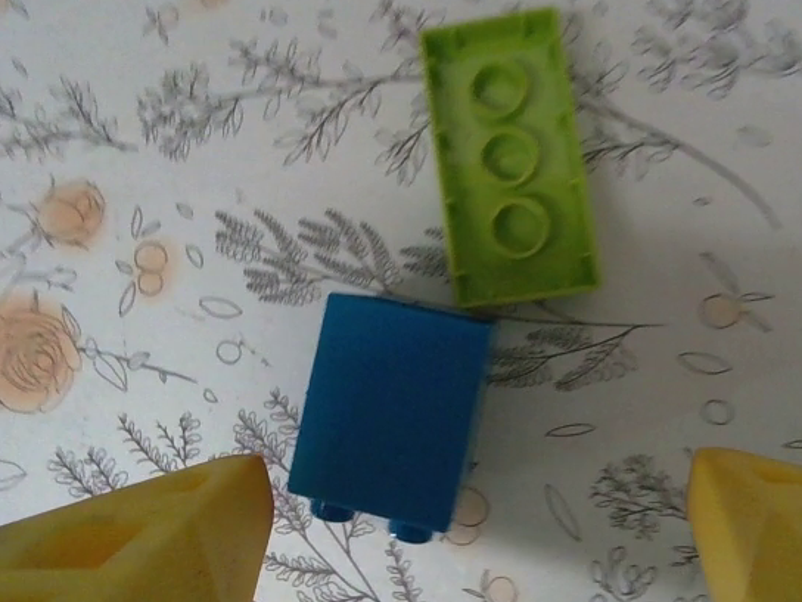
> If a gripper meant to grasp the rightmost of the lime brick at (509, 154) or the blue brick at (388, 413) in the image slipped onto the other one, which did it end up grasping?
the blue brick
> Suppose a coordinate system puts the blue brick at (388, 413) at a higher x than the lime brick at (509, 154). Toward which image side, left or right, does x increase?
left
